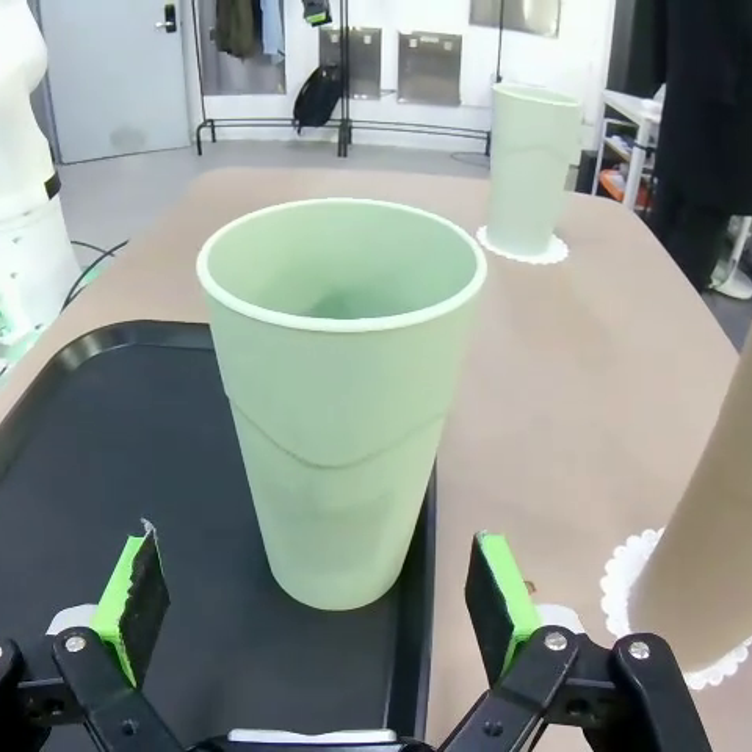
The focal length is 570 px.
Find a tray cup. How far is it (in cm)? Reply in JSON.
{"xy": [342, 298], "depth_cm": 21.9}
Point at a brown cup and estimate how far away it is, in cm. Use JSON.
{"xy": [721, 575], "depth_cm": 16.4}
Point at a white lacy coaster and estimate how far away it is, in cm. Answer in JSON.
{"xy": [627, 563], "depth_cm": 25.2}
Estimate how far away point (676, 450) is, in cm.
31.2
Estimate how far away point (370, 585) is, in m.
0.231
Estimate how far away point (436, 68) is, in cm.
323.1
